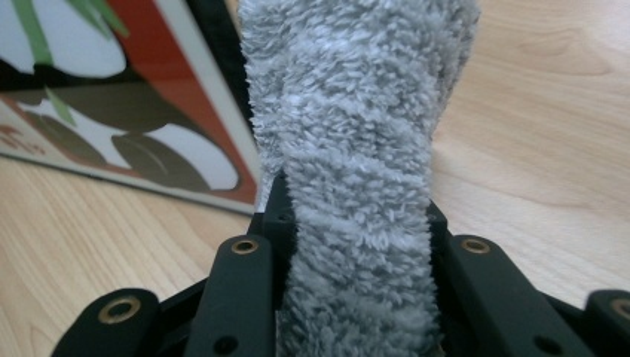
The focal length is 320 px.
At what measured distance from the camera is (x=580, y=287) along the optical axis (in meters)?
0.121

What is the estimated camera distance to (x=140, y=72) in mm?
105

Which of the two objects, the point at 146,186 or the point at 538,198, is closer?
the point at 538,198

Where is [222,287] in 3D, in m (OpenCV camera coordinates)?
(-0.017, 0.020, 0.060)

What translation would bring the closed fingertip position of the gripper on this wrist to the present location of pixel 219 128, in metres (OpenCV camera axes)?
(-0.044, -0.025, 0.007)

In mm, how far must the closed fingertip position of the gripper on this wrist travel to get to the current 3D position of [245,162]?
45

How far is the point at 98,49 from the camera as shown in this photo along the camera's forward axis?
10.3 cm

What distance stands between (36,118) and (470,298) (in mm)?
209

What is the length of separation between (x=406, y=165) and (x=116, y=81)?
0.105 m

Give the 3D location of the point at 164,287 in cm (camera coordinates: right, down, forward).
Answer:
(-8.3, 6.0, 17.7)

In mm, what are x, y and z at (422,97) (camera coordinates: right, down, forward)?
(23, -17, 68)

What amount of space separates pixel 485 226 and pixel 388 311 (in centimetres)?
9.1

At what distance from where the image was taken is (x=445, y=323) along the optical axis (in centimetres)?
6.9

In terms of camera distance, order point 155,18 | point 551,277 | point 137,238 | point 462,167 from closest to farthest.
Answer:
point 155,18, point 551,277, point 462,167, point 137,238

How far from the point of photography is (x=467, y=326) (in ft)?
0.209

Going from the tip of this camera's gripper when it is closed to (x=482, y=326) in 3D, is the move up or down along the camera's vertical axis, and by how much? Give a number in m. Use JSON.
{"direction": "down", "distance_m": 0.019}

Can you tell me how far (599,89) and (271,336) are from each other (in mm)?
172

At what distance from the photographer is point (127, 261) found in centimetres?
19.1

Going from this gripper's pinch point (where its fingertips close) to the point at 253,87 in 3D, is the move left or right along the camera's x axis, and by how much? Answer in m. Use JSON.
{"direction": "left", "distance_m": 0.025}

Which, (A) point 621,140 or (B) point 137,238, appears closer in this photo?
(A) point 621,140

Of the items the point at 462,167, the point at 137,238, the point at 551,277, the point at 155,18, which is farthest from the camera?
the point at 137,238

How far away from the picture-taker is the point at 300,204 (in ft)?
0.246

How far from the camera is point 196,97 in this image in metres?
0.108

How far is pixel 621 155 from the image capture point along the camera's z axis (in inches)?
5.15

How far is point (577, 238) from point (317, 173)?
0.119 m
